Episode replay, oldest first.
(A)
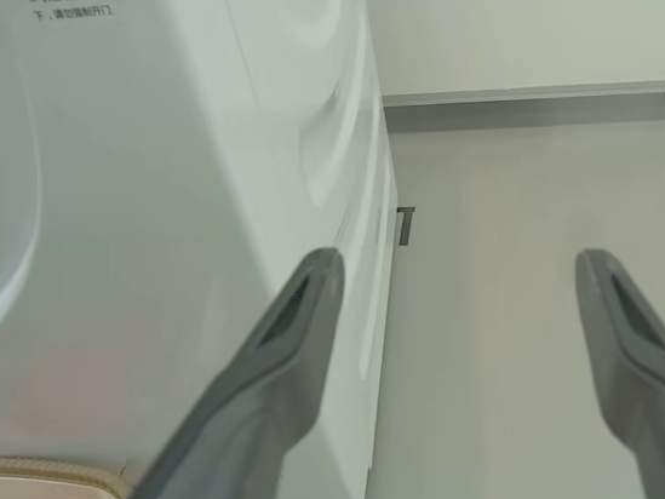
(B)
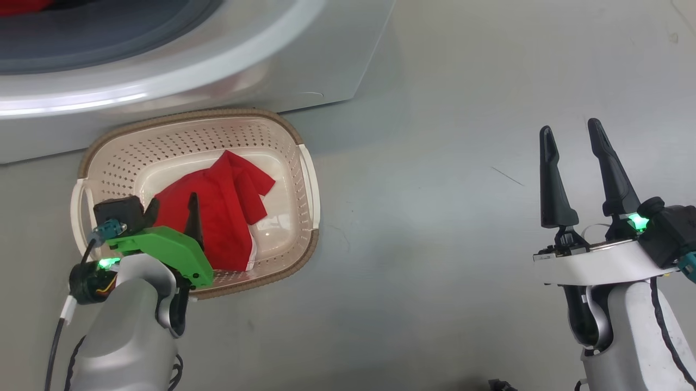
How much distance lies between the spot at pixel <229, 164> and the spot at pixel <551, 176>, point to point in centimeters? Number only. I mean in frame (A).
61.2

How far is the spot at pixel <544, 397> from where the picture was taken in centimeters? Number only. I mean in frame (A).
51.5

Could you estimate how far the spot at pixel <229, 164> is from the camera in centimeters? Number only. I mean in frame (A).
25.1

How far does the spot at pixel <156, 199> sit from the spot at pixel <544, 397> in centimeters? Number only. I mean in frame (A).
39.2

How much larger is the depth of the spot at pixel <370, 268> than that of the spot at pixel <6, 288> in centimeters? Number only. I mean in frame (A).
22.7

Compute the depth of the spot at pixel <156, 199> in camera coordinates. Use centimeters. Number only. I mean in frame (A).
26.3

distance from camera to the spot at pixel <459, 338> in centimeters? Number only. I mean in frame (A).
58.7

